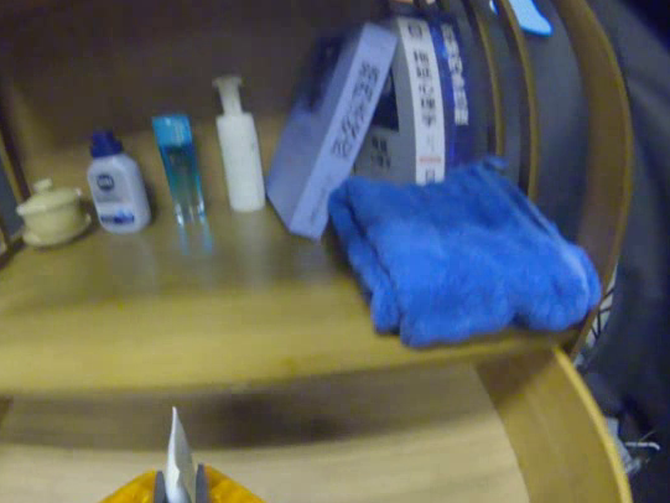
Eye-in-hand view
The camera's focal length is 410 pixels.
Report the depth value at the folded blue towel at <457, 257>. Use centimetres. 24.7 centimetres.
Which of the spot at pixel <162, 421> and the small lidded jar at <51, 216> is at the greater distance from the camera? The small lidded jar at <51, 216>.
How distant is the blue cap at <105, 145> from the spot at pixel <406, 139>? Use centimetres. 30.6 centimetres.
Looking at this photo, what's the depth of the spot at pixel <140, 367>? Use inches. 8.5 inches.
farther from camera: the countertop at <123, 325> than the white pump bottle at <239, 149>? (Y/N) N.
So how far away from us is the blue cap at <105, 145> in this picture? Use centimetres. 37.0 centimetres.
